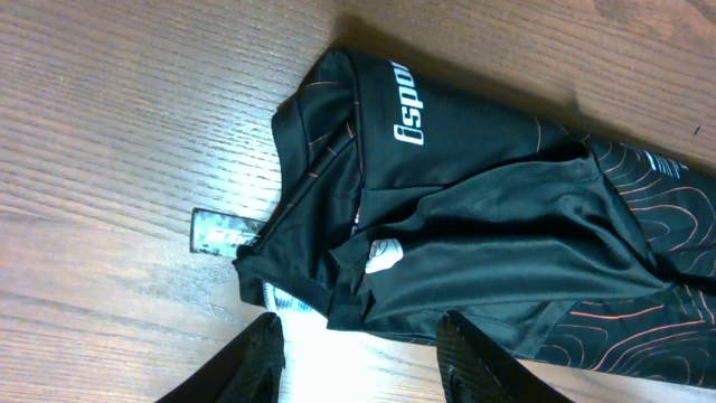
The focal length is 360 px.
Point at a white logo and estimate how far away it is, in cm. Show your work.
Pixel: (386, 250)
Edges: (369, 257), (402, 249)
Size in pixels = √((402 - 369)² + (257 - 249)²) = 34 px
Real size ≈ 1.8 cm
Distance = focal length · real size / size in pixels = 360 · 1.8 / 34 = 19.1 cm
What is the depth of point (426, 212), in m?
0.194
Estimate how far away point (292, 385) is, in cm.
28.3
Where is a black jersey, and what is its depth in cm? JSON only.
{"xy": [535, 227], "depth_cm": 20.7}
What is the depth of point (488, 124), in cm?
17.8
